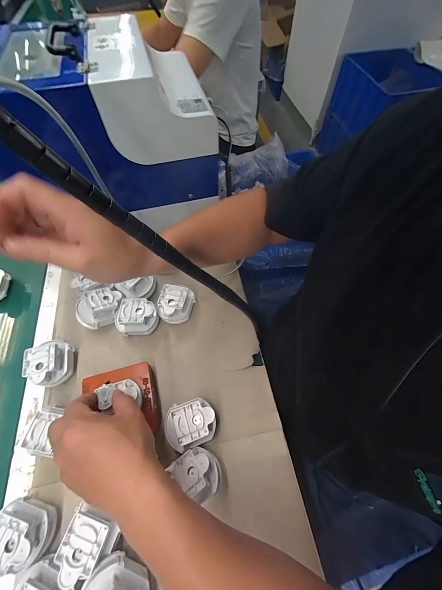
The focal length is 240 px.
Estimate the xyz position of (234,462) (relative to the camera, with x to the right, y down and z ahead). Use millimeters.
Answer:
(18, 227, 328)

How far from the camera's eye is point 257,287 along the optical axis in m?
0.98

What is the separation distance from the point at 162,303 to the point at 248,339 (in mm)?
161

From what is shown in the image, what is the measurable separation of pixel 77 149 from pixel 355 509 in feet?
2.47

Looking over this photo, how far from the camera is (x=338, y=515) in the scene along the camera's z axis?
0.46m

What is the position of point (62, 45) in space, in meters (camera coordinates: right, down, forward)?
(-0.199, -0.312, 0.302)

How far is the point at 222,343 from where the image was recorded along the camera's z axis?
433 mm

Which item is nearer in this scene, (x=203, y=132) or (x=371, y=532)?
(x=203, y=132)

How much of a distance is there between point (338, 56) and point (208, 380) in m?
1.90

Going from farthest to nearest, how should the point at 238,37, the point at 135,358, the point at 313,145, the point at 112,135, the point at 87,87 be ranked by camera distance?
the point at 313,145 > the point at 238,37 > the point at 135,358 > the point at 112,135 > the point at 87,87

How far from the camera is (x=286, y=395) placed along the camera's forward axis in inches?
16.02

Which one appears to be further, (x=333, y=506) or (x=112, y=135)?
(x=333, y=506)

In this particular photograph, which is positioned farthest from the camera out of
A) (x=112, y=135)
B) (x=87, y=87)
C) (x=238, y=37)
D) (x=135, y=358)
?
(x=238, y=37)

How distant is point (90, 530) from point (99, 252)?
0.31 meters

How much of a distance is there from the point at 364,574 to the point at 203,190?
713mm

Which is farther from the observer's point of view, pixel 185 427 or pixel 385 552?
pixel 385 552

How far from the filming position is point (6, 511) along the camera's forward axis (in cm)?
28.3

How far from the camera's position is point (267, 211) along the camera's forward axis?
350mm

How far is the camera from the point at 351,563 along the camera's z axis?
41.2 centimetres

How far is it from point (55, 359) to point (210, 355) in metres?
0.24

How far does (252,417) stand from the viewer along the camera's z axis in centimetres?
37.2

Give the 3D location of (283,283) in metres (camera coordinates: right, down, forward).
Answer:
(0.263, -0.047, 1.011)

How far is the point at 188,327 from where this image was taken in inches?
17.35
